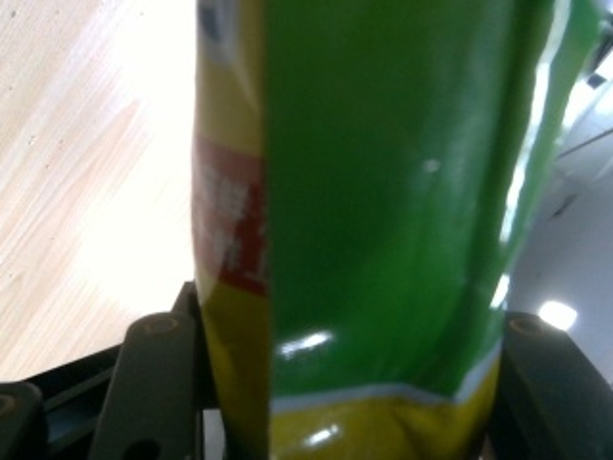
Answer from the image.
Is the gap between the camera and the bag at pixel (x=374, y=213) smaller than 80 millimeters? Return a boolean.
True

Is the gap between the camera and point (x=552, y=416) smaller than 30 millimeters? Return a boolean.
False

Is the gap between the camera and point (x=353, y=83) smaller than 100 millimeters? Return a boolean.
True

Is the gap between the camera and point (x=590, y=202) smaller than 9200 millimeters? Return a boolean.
True

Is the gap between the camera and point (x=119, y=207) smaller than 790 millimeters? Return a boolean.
True

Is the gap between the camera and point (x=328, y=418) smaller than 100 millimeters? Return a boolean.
True

